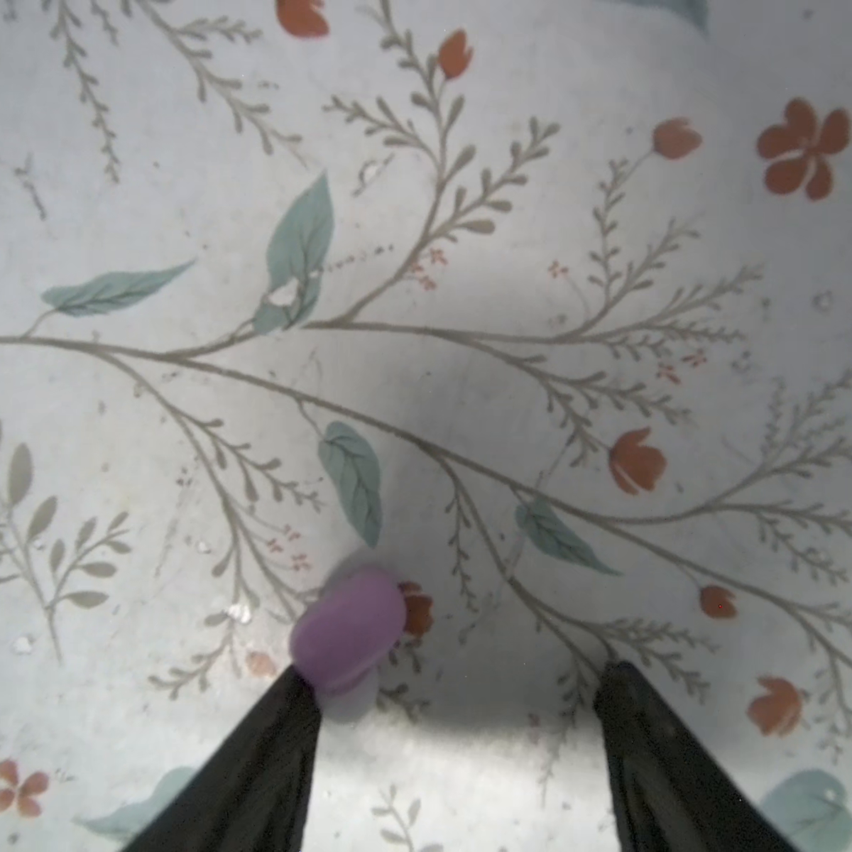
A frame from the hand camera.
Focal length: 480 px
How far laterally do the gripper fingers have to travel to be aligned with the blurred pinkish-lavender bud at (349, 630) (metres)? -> 0.022 metres to the left
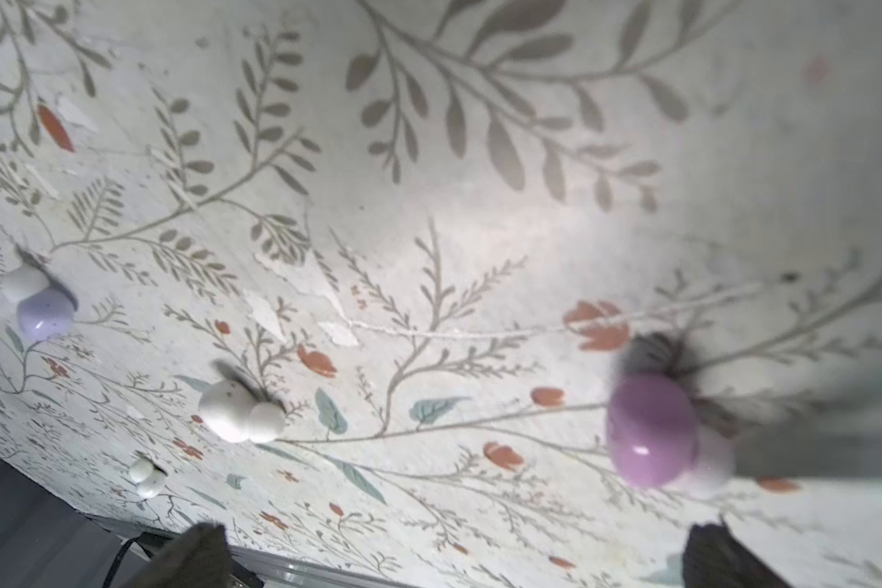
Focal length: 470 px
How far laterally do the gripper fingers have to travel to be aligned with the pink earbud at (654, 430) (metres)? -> 0.033 metres to the right
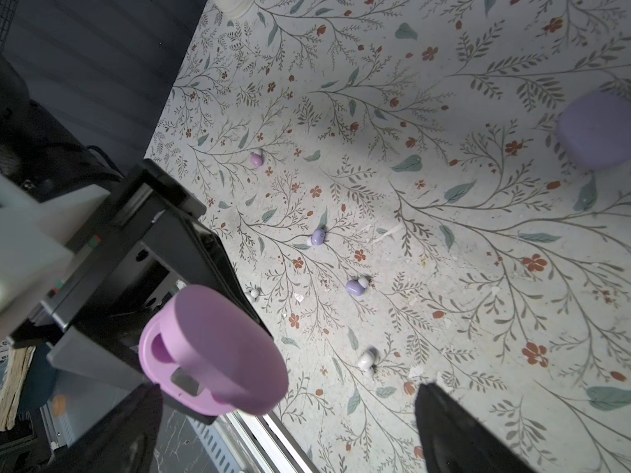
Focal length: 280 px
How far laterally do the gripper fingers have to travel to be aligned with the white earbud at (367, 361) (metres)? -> 0.083 metres to the right
